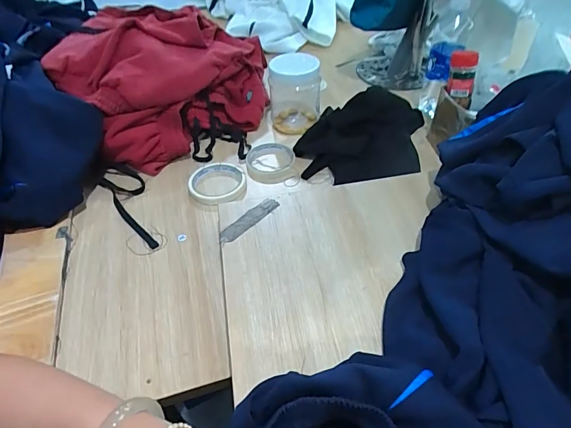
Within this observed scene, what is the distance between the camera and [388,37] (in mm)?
1014

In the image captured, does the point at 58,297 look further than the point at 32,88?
No

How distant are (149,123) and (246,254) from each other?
329 millimetres

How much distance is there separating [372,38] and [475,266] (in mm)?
783

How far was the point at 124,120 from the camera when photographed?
0.666 metres

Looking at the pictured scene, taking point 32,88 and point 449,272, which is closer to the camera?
point 449,272

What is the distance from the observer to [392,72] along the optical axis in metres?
0.921

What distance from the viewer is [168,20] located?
0.735m

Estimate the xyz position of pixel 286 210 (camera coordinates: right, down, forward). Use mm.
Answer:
(1, -5, 560)

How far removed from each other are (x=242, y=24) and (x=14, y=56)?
0.575 meters

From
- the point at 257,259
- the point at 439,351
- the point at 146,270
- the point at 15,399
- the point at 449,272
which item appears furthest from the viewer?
the point at 146,270

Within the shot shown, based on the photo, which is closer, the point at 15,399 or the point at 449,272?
the point at 15,399

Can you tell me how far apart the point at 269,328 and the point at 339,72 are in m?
0.737

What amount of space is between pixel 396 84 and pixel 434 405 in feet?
2.437

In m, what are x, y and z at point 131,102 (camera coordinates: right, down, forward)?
(-0.259, -0.188, 0.659)

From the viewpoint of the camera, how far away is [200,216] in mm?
618

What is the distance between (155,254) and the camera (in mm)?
563

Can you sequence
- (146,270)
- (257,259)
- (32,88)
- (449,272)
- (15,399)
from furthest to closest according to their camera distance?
(32,88)
(146,270)
(257,259)
(449,272)
(15,399)

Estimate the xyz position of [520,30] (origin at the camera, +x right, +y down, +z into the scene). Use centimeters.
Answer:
(43.5, -34.0, 72.5)

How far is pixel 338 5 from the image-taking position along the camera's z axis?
1074 millimetres

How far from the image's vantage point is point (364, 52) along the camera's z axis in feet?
3.310

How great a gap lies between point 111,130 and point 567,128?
637mm

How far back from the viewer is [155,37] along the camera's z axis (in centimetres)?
70.7
